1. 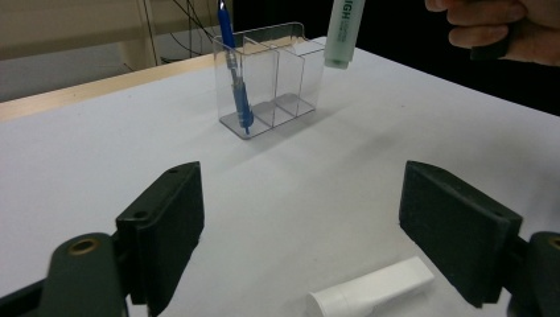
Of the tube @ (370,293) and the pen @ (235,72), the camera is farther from the pen.
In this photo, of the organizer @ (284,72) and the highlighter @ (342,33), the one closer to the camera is the highlighter.
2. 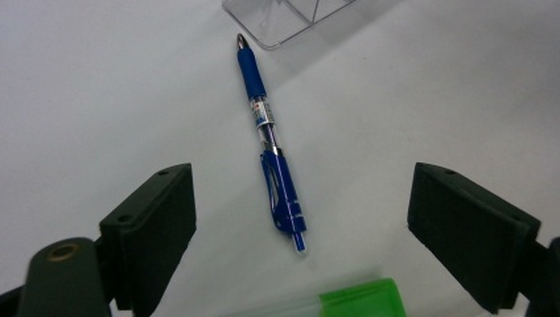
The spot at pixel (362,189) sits seventeen centimetres from the camera.
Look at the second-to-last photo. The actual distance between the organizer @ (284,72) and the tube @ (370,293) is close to twenty-three centimetres.
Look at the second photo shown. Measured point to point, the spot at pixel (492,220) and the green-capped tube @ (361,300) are nine centimetres apart.
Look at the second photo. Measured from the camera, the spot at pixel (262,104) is eighteen centimetres away.
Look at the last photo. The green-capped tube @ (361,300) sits fourteen centimetres from the camera.
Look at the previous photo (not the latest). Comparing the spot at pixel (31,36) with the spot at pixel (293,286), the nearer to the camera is the spot at pixel (293,286).
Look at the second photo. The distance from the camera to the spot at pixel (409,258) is sixteen centimetres.
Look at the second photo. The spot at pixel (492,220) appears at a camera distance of seven centimetres.
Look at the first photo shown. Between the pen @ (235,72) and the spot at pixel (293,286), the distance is twenty-one centimetres.
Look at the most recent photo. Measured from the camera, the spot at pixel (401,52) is twenty-one centimetres away.
